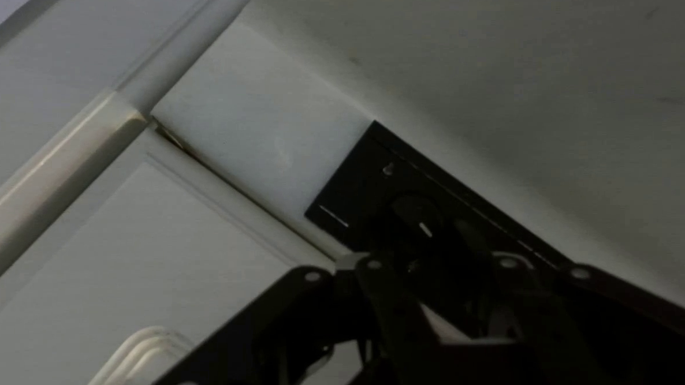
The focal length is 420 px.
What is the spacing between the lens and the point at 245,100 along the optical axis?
0.183m

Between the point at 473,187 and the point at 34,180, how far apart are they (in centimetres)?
18.3

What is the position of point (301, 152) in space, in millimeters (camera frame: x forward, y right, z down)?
(180, -18, -17)

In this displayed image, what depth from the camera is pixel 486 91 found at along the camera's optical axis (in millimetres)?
158

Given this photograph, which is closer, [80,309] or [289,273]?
[289,273]

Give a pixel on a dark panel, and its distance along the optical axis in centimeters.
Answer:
(347, 191), 17.6 centimeters

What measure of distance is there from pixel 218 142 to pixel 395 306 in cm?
11.6

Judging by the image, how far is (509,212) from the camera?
0.178 metres

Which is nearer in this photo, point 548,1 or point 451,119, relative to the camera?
point 548,1

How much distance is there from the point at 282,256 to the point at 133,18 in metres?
0.133

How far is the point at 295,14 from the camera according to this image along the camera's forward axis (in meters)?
0.179

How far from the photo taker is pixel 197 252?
17.4cm

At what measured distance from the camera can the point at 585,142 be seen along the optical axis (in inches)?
5.95

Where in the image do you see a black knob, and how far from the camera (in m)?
[415,217], 0.173 m

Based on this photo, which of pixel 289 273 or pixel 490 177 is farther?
pixel 490 177

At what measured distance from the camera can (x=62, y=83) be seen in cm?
18.6

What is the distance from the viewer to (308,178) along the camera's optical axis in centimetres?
17.8

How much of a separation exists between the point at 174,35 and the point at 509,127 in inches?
6.14

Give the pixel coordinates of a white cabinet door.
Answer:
(200, 243)

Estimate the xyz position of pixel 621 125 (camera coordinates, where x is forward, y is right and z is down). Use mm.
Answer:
(141, 92, -22)
